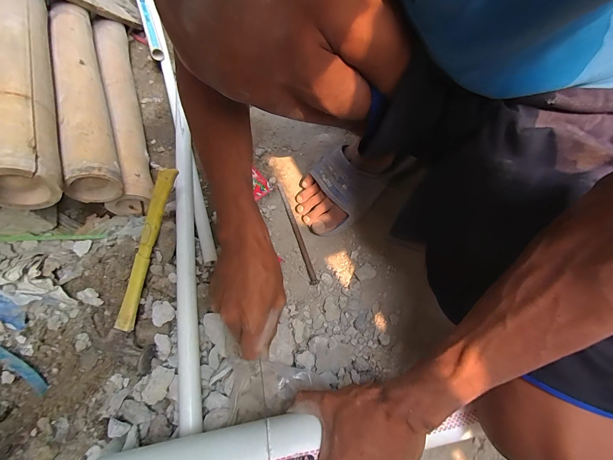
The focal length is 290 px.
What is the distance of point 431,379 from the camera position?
0.811 ft

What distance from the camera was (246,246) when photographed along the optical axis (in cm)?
30.5

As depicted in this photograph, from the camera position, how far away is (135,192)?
45.5 centimetres

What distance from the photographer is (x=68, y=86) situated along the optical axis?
1.456 ft

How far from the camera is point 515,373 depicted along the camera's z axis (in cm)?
22.3

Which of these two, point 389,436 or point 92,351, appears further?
point 92,351

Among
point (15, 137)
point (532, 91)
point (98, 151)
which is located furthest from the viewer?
point (98, 151)

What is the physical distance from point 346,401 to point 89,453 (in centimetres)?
31.8

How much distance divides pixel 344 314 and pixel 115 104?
0.54 metres

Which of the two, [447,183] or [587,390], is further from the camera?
[447,183]

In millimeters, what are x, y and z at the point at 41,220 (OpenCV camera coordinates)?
(-394, -15, 430)

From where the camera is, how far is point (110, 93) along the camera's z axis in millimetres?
529

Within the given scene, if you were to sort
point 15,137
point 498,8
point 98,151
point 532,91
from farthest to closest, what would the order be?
point 98,151
point 15,137
point 532,91
point 498,8

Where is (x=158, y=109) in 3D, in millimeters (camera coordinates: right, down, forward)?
(-320, -259, 624)

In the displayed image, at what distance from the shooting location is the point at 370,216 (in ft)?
1.62

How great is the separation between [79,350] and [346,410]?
37.2 cm

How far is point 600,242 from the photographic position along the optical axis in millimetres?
184

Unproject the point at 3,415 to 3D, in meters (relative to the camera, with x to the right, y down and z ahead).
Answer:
(-0.416, 0.254, 0.396)

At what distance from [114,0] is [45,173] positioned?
0.57m

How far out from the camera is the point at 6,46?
375 millimetres

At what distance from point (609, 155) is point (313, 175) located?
35.9 centimetres

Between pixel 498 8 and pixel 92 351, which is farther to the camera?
pixel 92 351

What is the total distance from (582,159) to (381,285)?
0.914 feet
